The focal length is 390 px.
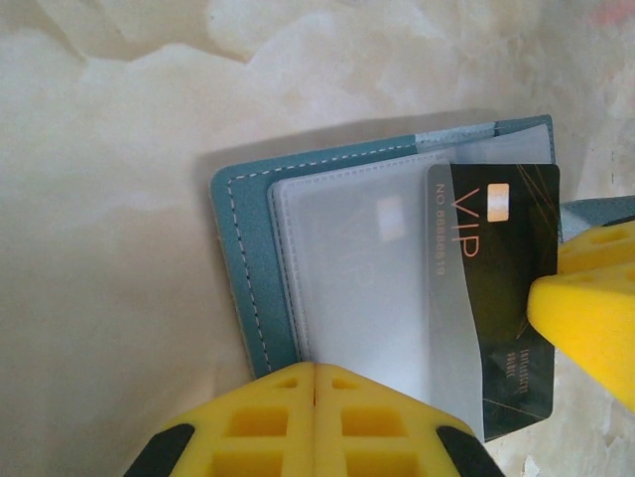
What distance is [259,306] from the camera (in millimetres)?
87

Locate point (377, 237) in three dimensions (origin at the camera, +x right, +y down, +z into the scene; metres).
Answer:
(0.017, -0.001, 0.098)

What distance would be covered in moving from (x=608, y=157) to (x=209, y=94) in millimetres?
249

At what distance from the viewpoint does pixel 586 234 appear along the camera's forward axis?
0.451 feet

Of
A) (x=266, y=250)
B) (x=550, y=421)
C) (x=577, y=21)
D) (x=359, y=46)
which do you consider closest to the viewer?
(x=266, y=250)

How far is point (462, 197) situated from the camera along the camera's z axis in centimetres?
10.7

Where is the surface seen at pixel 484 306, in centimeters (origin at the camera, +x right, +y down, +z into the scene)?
(5.1, 1.9, 11.4)

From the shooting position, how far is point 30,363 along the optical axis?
0.066 m

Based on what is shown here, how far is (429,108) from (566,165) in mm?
110

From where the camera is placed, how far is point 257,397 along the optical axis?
0.073m

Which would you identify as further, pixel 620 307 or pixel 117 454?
pixel 620 307

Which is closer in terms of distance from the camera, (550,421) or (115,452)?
(115,452)

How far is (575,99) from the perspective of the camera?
205 millimetres

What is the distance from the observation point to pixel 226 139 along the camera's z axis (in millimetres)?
88

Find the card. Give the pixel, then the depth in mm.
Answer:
(506, 299), 117 mm

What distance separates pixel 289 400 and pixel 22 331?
48 millimetres

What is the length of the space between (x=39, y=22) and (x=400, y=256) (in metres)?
0.089

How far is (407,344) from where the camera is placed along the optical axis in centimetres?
10.4
